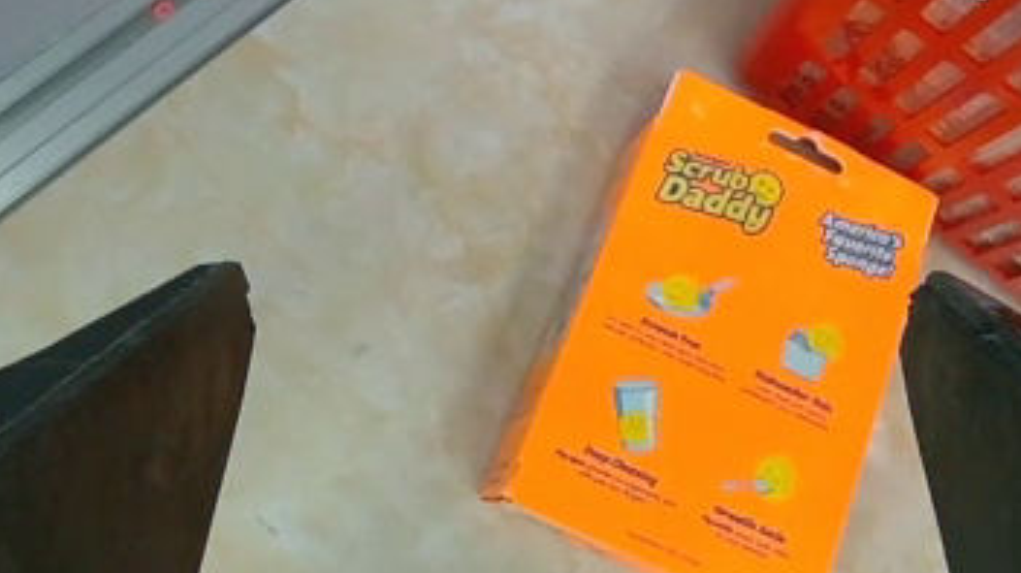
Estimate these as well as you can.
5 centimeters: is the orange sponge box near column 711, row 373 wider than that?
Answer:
yes
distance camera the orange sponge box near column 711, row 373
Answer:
35.1 centimeters
